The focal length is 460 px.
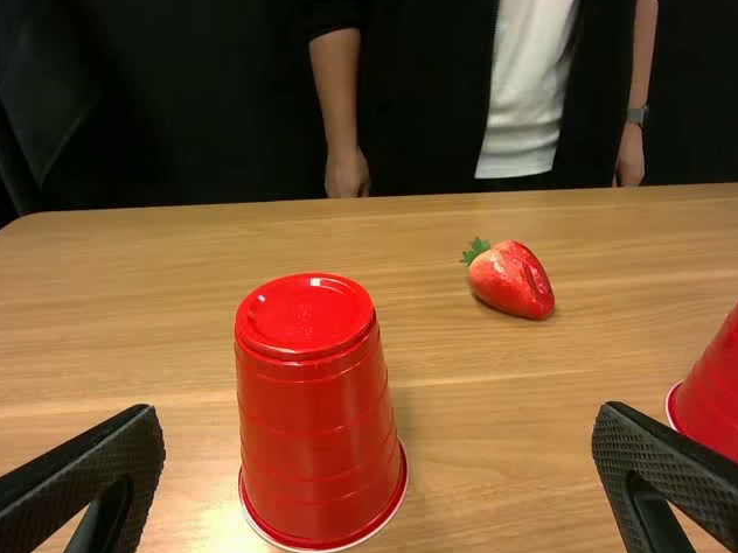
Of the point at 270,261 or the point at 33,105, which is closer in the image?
the point at 270,261

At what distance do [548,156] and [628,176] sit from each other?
14.7 cm

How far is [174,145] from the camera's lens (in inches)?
26.00

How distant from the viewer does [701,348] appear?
347mm

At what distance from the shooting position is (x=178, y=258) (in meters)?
0.478

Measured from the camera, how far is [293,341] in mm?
182

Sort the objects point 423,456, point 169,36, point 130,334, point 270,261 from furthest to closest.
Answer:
point 169,36
point 270,261
point 130,334
point 423,456

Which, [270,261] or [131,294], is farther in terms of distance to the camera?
[270,261]

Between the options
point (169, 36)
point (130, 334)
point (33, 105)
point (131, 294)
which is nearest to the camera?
point (130, 334)

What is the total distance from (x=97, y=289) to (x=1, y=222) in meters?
0.439

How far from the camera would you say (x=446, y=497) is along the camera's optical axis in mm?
245

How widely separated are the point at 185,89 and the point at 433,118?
13.58 inches

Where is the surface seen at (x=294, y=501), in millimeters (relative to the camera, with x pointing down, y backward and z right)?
(102, -207, -34)

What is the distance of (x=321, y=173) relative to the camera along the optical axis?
68.0cm

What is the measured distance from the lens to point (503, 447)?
0.894 feet

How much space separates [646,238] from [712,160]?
0.372 metres

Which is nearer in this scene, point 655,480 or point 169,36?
point 655,480

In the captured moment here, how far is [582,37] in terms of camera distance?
0.603 metres

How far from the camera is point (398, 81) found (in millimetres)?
618

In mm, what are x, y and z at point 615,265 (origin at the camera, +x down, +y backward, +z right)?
(-11, -456, 249)

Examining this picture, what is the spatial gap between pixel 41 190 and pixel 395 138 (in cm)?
54.5

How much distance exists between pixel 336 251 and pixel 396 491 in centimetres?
28.8

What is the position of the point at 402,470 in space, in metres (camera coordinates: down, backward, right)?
(0.106, -0.250, 0.018)
